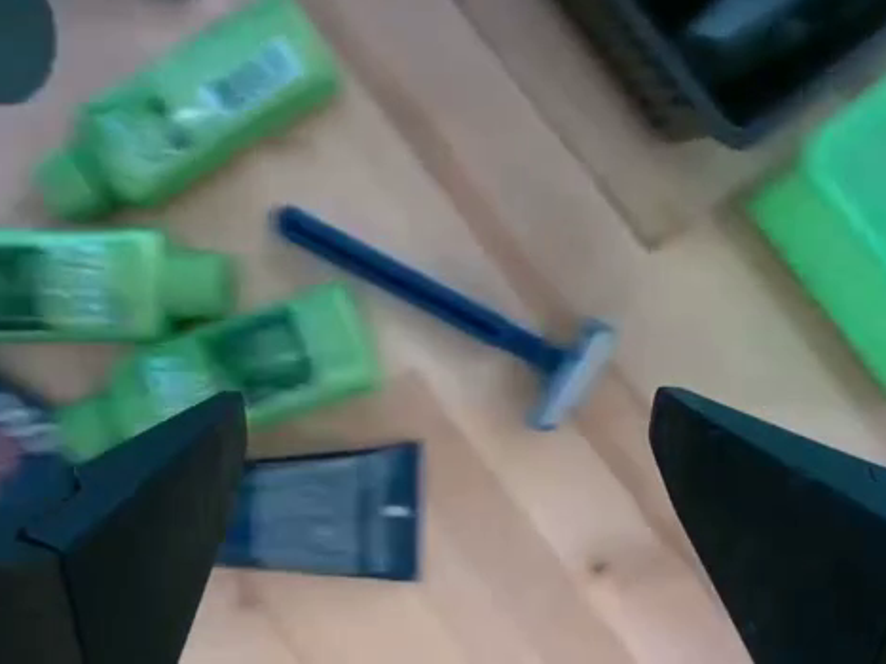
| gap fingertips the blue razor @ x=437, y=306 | 9.8 centimeters |
